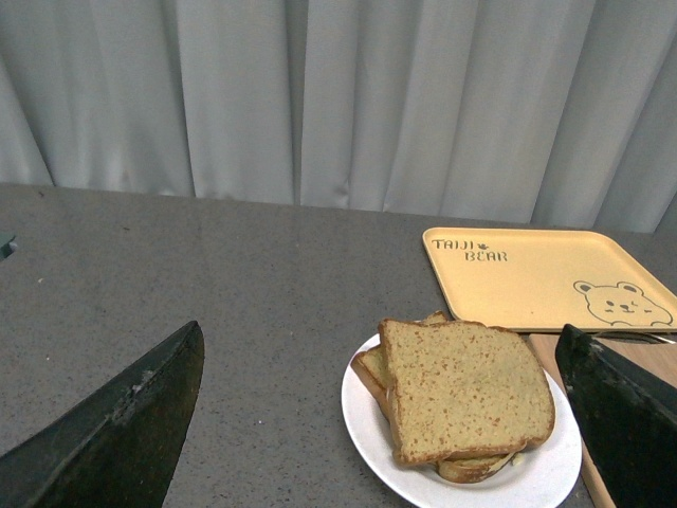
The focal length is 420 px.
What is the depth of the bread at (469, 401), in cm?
34.3
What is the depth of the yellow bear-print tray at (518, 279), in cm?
60.1
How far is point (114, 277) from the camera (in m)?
0.544
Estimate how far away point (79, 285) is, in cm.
52.7
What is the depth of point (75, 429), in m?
0.065
